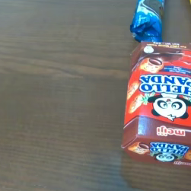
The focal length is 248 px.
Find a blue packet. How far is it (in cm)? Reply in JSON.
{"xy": [148, 14], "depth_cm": 34.0}
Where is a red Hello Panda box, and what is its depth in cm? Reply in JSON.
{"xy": [166, 106], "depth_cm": 22.8}
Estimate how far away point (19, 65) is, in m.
0.355
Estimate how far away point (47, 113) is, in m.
0.291
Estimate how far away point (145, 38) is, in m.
0.345
